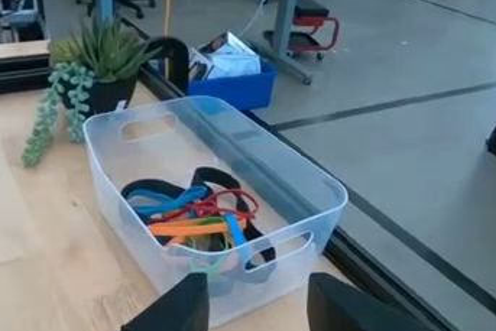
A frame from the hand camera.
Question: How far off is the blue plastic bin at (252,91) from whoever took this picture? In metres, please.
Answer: Approximately 2.454 meters.

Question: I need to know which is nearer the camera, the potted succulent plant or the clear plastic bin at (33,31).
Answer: The potted succulent plant.

